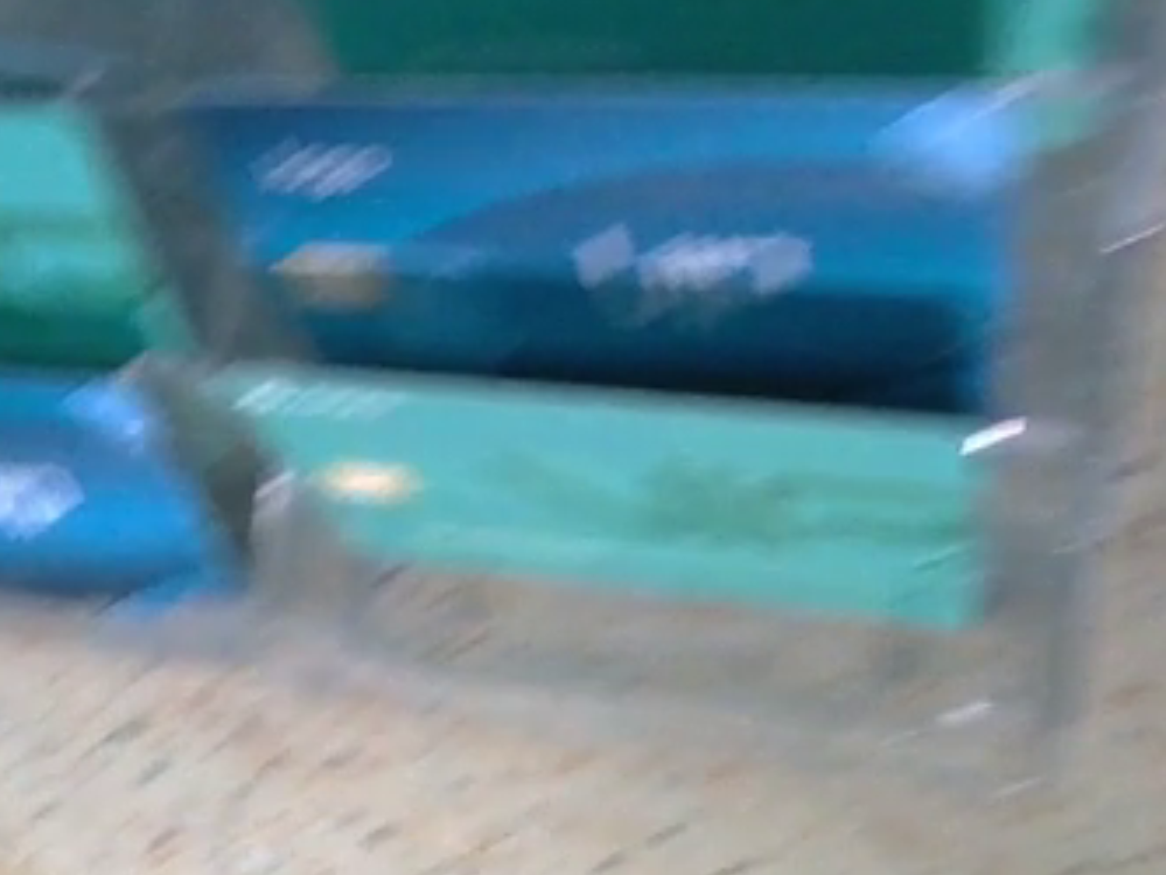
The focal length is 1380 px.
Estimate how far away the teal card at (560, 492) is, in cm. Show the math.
Actual size ≈ 8.6 cm
Opposite edges: (292, 471), (987, 527)
Apparent size = √((987 − 292)² + (527 − 471)²) = 697 px
Distance from the camera = focal length × actual size / apparent size = 1380 × 8.6 / 697 = 17.0 cm
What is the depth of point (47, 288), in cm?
17.3
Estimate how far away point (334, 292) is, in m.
0.161
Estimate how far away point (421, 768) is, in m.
0.197
